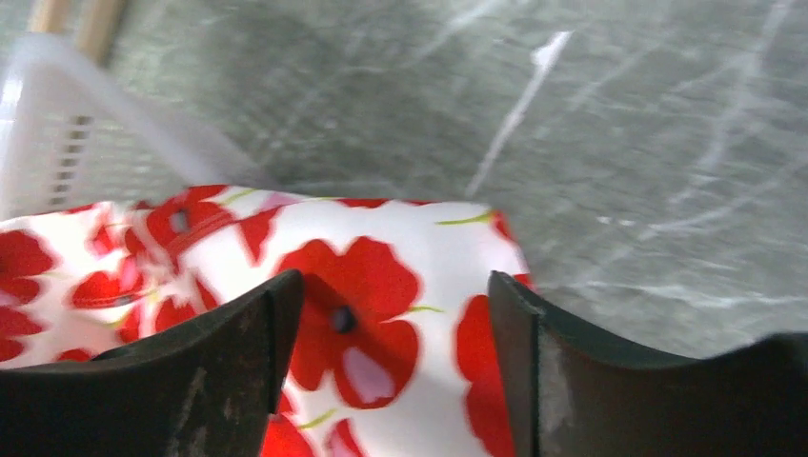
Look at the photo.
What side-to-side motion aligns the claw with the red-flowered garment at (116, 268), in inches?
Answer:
left: 7.0 inches
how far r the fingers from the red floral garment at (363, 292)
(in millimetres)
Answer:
13 millimetres
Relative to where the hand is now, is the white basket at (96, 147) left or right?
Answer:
left
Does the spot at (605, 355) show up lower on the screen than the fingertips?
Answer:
yes
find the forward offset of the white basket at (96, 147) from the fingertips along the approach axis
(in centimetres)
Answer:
13.5 centimetres
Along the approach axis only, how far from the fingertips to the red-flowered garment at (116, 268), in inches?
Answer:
2.4 inches
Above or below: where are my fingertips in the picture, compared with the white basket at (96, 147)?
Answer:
below
